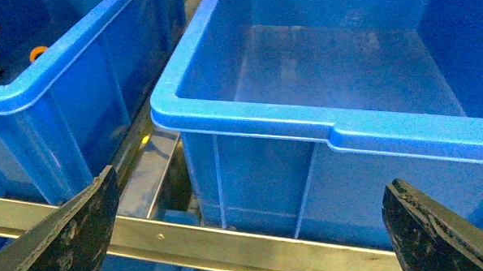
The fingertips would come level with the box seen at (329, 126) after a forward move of 0.08m.
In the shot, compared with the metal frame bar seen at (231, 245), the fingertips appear higher.
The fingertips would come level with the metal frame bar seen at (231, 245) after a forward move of 0.13m.
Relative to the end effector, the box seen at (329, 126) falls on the right.
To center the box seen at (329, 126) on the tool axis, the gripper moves 0.05m right and 0.03m down.
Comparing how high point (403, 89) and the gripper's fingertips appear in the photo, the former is higher.
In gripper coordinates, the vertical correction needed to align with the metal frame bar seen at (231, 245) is 0.19m down.
